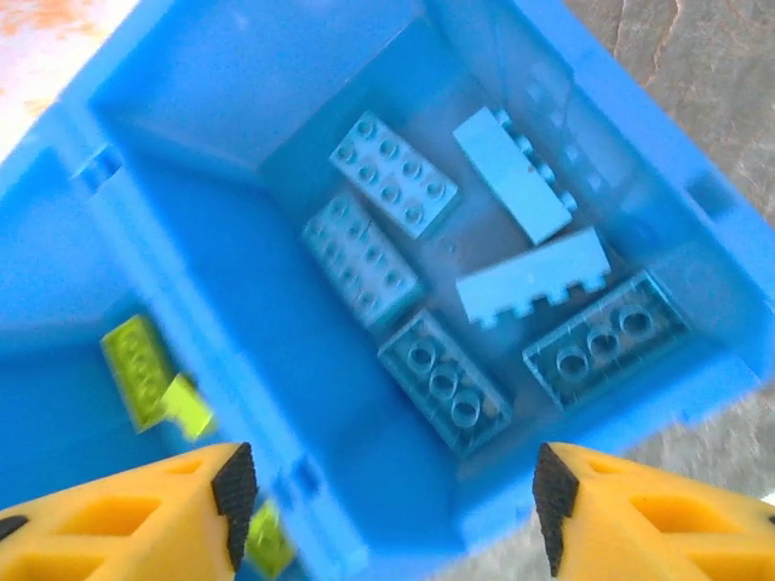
**The light blue lego at <510, 285> and the lime green lego at <141, 368>: which one is farther from the gripper's fingertips?**
The lime green lego

**Relative to the light blue lego at <510, 285>, how far left/right, up/down and forward/back is the light blue brick at <515, 180>, using the camera's directions? Roughly is fine.**
0.00 meters right, 0.05 meters up, 0.00 meters back

